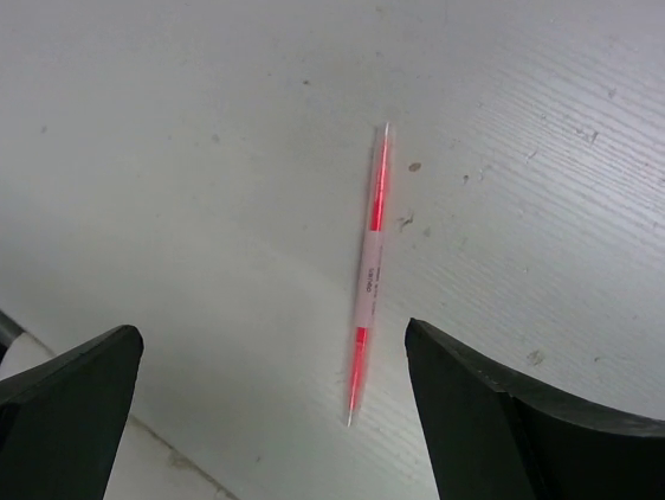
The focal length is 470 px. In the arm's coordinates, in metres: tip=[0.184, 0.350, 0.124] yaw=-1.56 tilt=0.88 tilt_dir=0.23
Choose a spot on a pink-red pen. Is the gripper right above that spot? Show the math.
Pink-red pen: pixel (382, 156)
Spot straight below the gripper: (327, 306)
Error right in the image: about 0.029 m
Error up in the image: about 0.075 m
Image right, in the arm's axes = (cos(yaw), sin(yaw)) = (cos(-1.56), sin(-1.56)) = (0.011, -1.000)
Image up, in the arm's axes = (-sin(yaw), cos(yaw)) = (1.000, 0.011)
Move = error right * image right + error up * image up = 0.029 * (0.011, -1.000) + 0.075 * (1.000, 0.011) = (0.075, -0.028) m
Goal = tip + move = (0.184, 0.350) + (0.075, -0.028) = (0.259, 0.322) m
Distance to move = sqrt(0.075^2 + (-0.028)^2) = 0.080 m
Lined up (within 0.02 m)? 0.080 >= 0.02, so no
